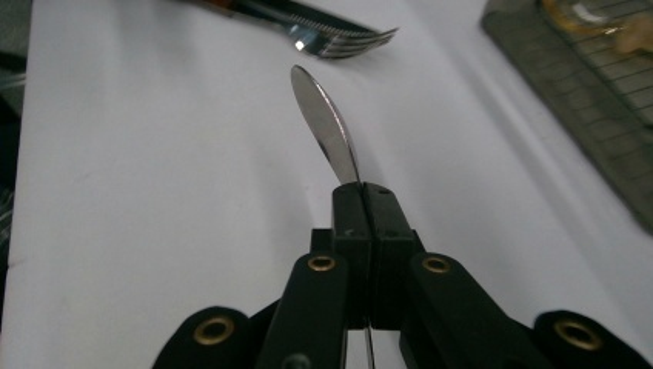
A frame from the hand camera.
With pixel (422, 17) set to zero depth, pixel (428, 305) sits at -14.4cm.
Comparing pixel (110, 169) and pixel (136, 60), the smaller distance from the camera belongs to pixel (110, 169).
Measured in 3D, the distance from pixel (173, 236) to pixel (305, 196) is 5.9cm.
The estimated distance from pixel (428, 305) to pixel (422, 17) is 19.4cm.
